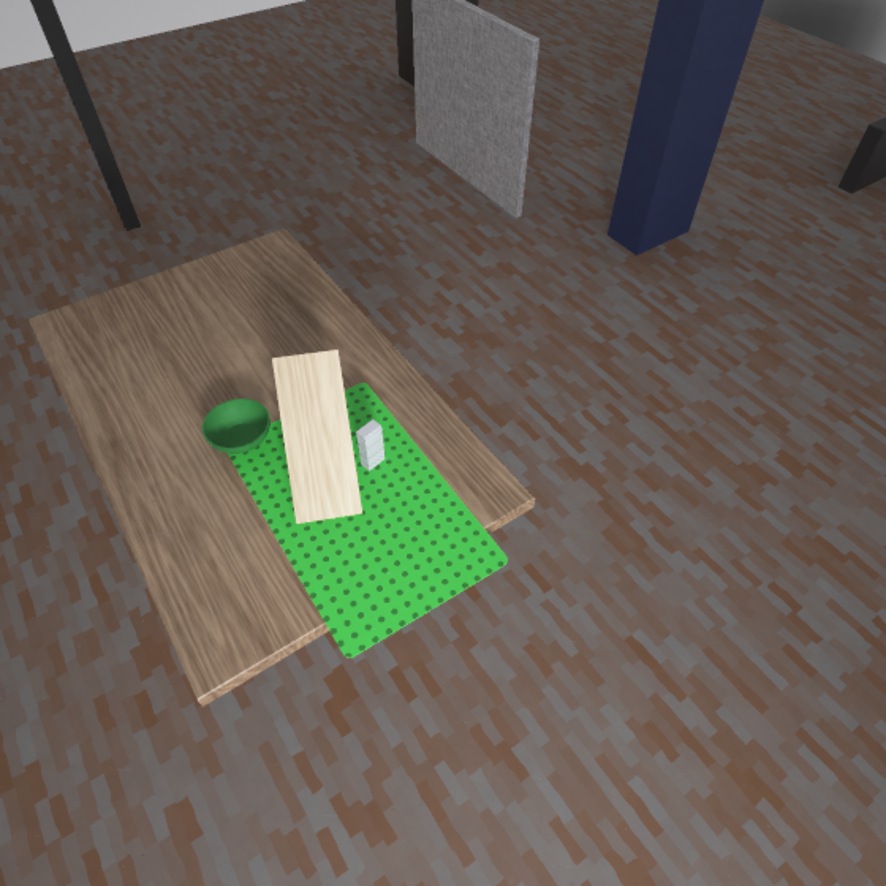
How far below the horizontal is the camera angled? 51 degrees
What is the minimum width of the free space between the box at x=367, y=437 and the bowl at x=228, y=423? 155 millimeters
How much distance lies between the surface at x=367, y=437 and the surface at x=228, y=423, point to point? 269 millimeters
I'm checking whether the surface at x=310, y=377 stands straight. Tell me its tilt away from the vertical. 53 degrees
